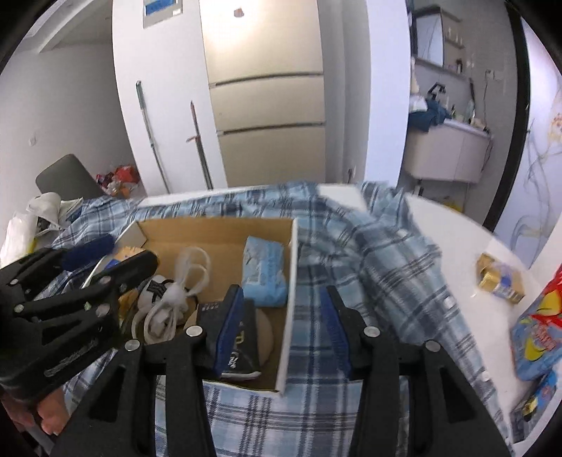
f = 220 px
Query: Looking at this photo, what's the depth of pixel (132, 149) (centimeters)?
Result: 140.6 cm
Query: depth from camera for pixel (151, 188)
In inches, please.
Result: 65.1 in
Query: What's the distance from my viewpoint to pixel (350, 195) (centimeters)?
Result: 36.7 cm
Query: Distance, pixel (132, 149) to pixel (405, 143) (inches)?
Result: 80.7 in
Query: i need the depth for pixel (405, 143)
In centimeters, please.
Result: 110.0 cm
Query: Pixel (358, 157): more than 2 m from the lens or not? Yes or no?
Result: No
